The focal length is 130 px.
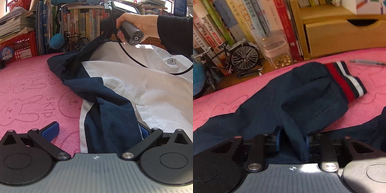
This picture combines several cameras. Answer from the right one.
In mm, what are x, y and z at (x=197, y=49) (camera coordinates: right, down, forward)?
(-198, -102, 212)

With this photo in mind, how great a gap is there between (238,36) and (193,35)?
0.346 feet

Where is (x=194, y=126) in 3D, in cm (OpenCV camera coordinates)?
(-20.1, 6.3, 21.1)

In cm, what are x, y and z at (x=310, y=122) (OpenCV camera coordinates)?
(2.1, 2.6, 12.6)

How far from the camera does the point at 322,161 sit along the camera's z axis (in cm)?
6.1

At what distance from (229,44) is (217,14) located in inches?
2.97

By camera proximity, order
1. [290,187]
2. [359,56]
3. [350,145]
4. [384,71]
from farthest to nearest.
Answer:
[359,56], [384,71], [350,145], [290,187]

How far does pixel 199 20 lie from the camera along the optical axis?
7.19 inches

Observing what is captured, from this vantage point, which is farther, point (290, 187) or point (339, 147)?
point (339, 147)

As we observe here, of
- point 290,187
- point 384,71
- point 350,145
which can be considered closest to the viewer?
point 290,187

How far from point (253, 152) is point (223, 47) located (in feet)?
0.829

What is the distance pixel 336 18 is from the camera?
0.612 ft

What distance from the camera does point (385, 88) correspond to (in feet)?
0.534

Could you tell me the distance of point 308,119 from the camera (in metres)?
0.128

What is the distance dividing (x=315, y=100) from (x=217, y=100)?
0.656 ft

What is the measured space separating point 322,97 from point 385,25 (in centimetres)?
22.1

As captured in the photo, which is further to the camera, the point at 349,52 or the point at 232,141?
the point at 349,52

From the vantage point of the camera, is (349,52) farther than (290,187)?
Yes

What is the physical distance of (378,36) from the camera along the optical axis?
0.658 feet

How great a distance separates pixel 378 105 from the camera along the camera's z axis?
0.483ft

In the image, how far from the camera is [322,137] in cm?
8.5

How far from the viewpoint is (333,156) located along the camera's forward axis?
0.063m

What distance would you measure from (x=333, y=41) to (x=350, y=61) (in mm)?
53
